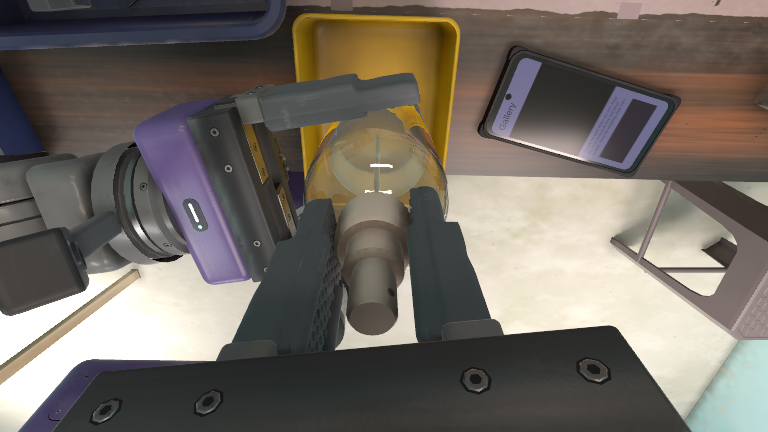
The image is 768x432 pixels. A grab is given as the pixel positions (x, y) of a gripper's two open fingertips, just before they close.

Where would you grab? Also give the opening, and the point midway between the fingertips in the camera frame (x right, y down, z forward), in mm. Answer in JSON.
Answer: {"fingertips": [[551, 159], [600, 65]], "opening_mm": 90, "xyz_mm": [179, -95, 350]}

